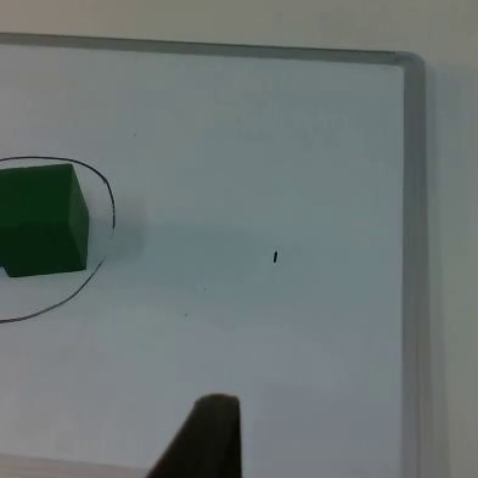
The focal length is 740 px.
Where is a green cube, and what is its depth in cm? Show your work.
Location: (35, 226)
Endpoints: (31, 166), (40, 274)
Apparent size = sqrt((40 - 31)**2 + (274 - 166)**2) = 108 px
Real size ~ 6.8 cm
Distance from the camera = focal length * real size / apparent size = 740 * 6.8 / 108 = 46.6 cm
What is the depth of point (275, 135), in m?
0.552
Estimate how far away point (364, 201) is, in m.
0.507
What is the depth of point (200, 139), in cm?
55.2
